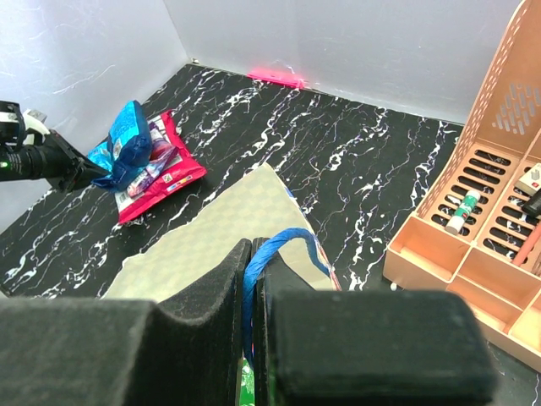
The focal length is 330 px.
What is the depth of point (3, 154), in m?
0.486
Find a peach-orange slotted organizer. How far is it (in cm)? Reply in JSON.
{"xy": [468, 264], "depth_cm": 42.6}
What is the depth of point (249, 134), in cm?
73.5
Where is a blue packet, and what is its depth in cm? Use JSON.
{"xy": [122, 156], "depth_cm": 61.4}
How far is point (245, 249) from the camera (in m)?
0.130
